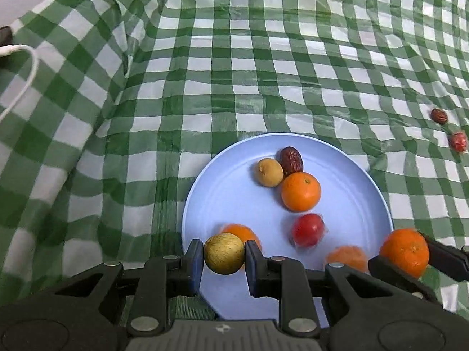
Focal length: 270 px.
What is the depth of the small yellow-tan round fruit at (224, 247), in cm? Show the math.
True span ≈ 2.1 cm
Edge pixels: (224, 233), (224, 274)
Apparent span = 274 - 233 = 41 px
Distance = focal length × true span / apparent span = 270 × 2.1 / 41 = 13.8 cm
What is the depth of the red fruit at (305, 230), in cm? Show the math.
True span ≈ 2.9 cm
Edge pixels: (291, 230), (325, 230)
Apparent span = 325 - 291 = 34 px
Distance = focal length × true span / apparent span = 270 × 2.9 / 34 = 23.0 cm
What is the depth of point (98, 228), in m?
0.201
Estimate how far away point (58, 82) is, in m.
0.201
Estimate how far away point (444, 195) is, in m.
0.264
